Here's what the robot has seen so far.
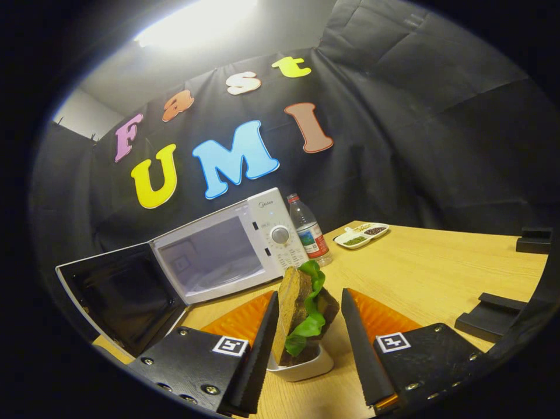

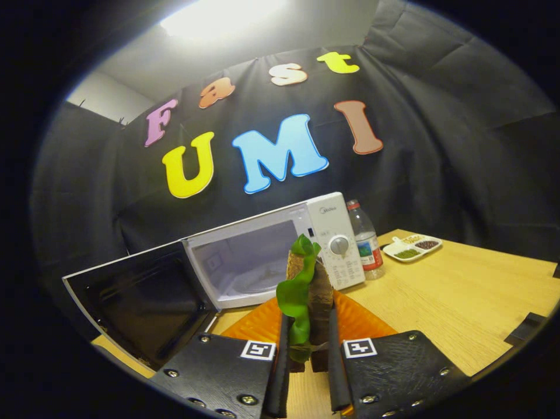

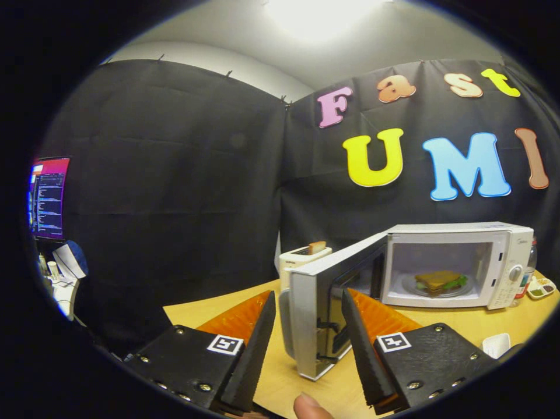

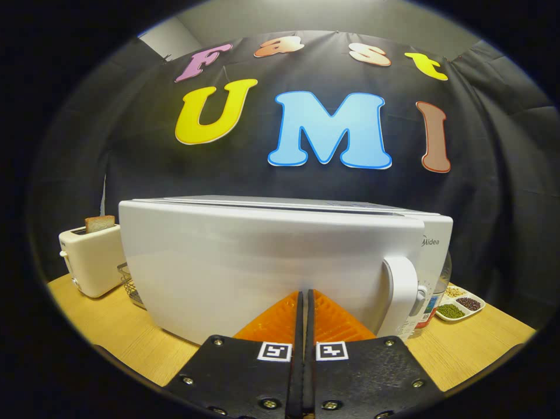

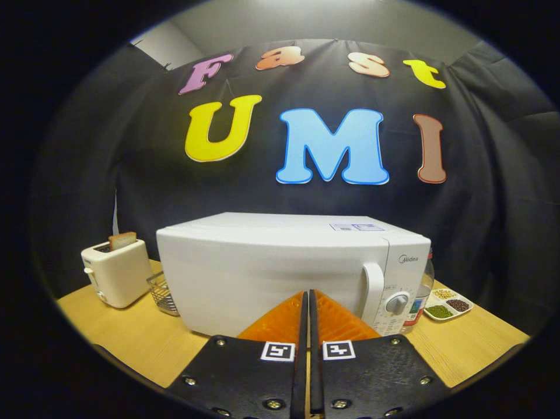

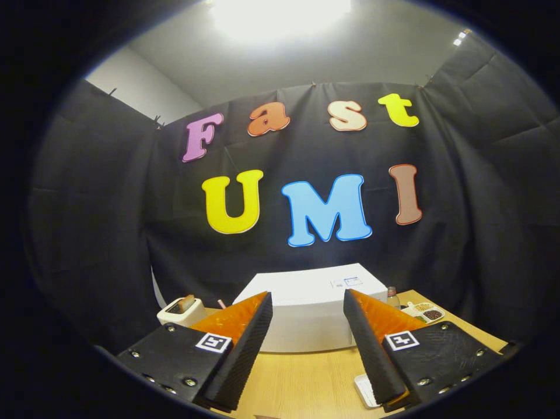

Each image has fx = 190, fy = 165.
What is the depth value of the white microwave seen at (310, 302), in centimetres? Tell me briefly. Roughly 40.9 cm from the viewpoint.
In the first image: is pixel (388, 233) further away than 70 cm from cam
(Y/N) N
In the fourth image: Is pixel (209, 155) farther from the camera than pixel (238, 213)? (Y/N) Y
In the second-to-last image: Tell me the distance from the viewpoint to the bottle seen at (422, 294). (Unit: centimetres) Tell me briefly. 22.5 cm or so.
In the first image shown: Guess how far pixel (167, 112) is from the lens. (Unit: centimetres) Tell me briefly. 85.2 cm from the camera.
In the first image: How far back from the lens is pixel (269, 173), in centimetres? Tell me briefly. Roughly 77.9 cm.
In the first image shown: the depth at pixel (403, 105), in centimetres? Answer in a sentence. Its depth is about 52.9 cm.
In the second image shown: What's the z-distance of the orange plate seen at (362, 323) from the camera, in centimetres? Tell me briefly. Roughly 7.7 cm.
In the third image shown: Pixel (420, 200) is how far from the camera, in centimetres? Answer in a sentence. The camera is 60.8 cm from pixel (420, 200).
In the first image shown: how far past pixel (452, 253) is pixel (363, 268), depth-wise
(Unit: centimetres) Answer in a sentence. Pixel (363, 268) sits 12.4 cm further back.
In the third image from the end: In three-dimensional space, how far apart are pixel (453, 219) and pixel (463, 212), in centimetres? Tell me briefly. ~5.9 cm
